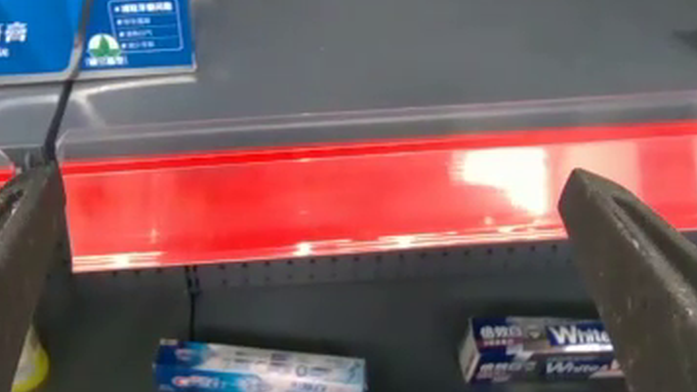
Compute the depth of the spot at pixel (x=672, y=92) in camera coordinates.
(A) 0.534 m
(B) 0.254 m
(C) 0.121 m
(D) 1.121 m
(B)

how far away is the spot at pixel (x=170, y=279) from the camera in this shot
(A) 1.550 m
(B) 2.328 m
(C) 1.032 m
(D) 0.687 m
(D)

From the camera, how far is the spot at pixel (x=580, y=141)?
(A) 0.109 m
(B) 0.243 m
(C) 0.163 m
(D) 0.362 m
(B)

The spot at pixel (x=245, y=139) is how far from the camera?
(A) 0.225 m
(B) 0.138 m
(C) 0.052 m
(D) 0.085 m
(A)

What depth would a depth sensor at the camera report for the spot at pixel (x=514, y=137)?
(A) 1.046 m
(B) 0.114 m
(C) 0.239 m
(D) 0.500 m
(C)

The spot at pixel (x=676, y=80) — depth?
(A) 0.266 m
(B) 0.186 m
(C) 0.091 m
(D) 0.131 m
(A)

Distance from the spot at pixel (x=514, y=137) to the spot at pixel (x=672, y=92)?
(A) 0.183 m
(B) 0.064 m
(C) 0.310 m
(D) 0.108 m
(B)

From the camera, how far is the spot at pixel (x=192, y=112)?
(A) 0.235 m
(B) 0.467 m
(A)

